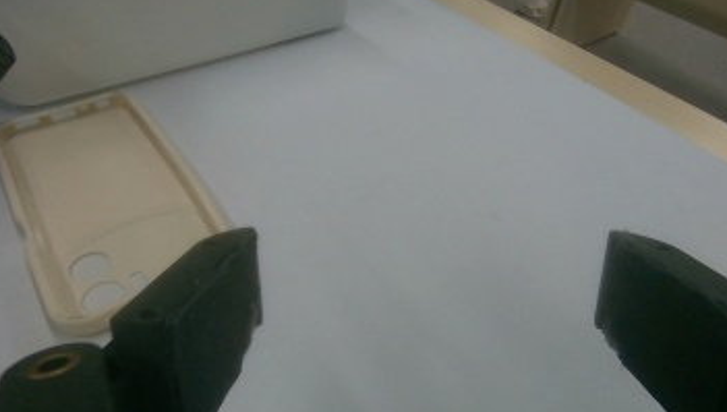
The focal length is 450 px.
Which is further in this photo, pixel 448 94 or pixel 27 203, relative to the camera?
pixel 448 94

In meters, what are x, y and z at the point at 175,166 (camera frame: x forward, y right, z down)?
(0.273, -0.111, -0.023)

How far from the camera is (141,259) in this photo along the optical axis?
22.9 centimetres

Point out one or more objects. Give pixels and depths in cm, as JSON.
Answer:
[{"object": "case", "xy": [96, 203], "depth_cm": 25.3}]

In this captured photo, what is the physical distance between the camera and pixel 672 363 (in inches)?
2.87

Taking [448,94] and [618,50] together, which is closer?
[448,94]

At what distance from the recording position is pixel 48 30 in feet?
0.918

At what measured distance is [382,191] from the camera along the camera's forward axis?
271 mm

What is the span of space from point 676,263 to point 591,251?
185 mm

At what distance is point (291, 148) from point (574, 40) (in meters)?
1.962

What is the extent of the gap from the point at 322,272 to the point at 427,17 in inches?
12.19

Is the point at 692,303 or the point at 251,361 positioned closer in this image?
the point at 692,303

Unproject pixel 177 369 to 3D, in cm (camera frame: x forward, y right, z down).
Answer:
(6.5, -2.7, 2.4)

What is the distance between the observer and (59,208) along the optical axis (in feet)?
0.819

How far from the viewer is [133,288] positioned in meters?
0.217

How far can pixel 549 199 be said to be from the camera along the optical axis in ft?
0.897

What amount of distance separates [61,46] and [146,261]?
0.160m

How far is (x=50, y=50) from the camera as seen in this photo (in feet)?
0.941
